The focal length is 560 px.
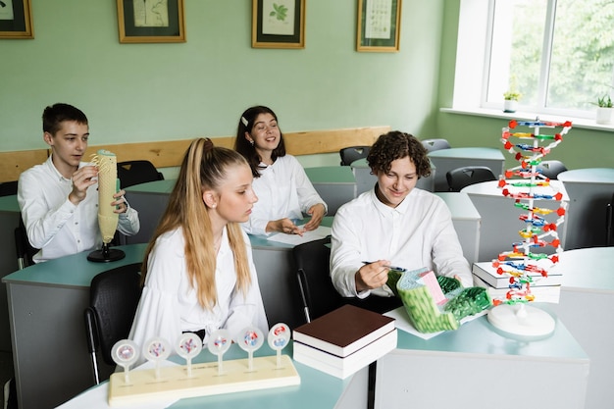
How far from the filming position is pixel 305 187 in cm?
322

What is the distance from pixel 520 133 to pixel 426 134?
5004 millimetres

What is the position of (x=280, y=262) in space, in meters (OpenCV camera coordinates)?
(-0.13, 0.27, 2.63)

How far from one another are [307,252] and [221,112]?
298 centimetres

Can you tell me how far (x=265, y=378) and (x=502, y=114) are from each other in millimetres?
4888

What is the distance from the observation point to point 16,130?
4047mm

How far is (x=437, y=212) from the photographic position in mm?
2150

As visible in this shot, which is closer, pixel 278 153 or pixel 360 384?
pixel 360 384

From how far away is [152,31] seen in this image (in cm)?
444

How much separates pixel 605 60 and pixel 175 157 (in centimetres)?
378

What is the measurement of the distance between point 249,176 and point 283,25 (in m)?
3.63

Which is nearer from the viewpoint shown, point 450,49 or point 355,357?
point 355,357

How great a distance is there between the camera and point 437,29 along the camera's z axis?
619 centimetres

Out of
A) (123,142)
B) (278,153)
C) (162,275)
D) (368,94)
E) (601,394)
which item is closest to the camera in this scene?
(162,275)

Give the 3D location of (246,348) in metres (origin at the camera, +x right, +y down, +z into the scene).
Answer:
(-0.15, 0.35, 1.35)

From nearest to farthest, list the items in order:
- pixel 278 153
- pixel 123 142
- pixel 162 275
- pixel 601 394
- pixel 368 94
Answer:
pixel 162 275 < pixel 601 394 < pixel 278 153 < pixel 123 142 < pixel 368 94

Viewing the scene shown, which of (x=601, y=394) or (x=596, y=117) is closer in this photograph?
(x=601, y=394)

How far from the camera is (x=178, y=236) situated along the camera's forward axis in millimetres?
1701

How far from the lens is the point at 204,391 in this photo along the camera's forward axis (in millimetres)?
1283

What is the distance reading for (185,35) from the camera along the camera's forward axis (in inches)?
181

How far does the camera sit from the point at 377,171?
211 cm

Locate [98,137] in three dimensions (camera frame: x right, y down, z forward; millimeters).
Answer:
(-1622, -519, 4367)

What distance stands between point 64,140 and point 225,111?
8.17ft
